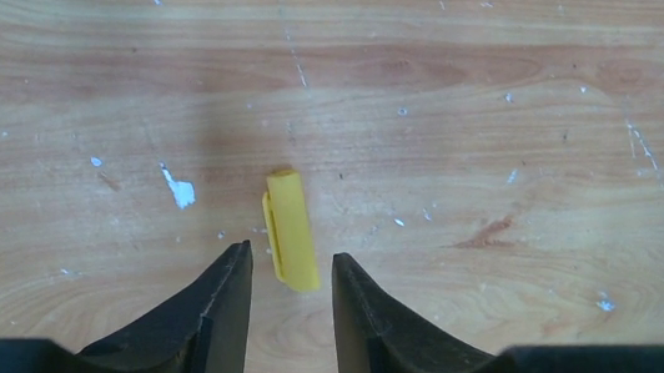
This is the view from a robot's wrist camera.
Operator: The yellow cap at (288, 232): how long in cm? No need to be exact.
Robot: 4
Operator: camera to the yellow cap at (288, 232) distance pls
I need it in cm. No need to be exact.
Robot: 17
